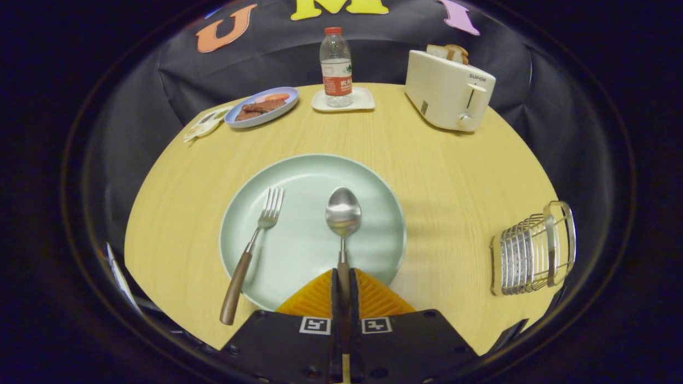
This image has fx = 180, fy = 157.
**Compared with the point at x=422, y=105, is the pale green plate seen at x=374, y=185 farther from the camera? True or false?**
False.

